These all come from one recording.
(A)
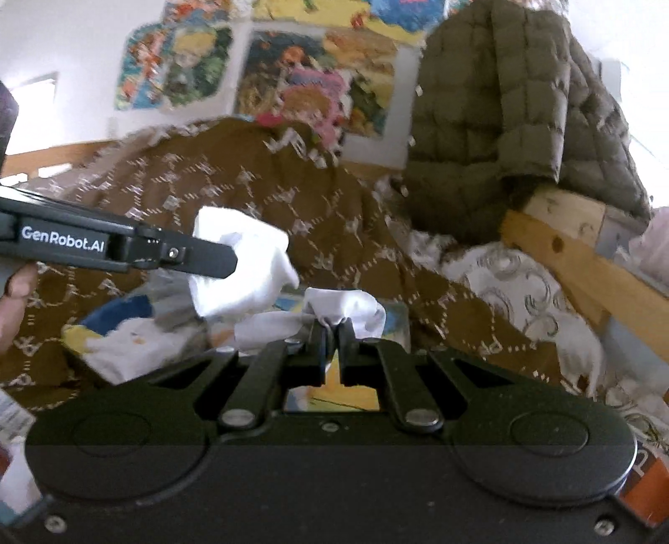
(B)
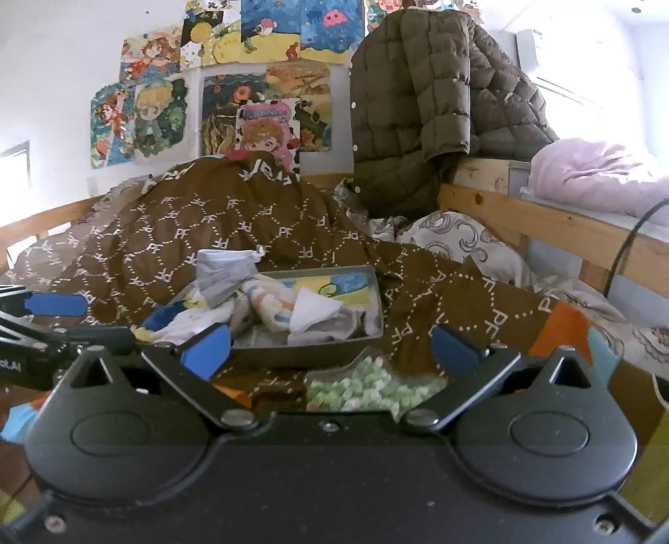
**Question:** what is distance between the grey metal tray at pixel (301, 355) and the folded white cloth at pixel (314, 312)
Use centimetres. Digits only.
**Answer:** 5.7

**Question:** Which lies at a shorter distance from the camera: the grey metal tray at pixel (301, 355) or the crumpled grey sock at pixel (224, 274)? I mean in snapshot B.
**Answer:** grey metal tray

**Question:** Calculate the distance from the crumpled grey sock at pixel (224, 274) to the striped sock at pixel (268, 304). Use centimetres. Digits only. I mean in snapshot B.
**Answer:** 9.8

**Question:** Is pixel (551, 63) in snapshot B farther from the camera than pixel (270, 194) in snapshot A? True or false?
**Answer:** True.

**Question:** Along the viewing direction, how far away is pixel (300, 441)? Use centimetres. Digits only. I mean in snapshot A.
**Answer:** 5.4

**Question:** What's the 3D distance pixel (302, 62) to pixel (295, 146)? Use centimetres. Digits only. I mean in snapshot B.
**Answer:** 40.1

